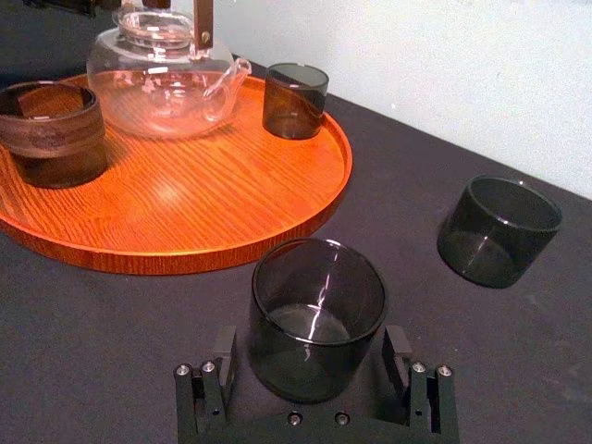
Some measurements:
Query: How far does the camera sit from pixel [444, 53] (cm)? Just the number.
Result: 42.4
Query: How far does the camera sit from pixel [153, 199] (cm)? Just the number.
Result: 28.9
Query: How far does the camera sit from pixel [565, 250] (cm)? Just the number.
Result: 31.6
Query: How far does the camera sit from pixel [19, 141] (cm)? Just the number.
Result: 24.6
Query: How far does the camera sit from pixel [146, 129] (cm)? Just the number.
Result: 33.8
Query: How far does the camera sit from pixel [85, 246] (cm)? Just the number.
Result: 22.2
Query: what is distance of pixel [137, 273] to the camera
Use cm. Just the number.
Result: 23.3
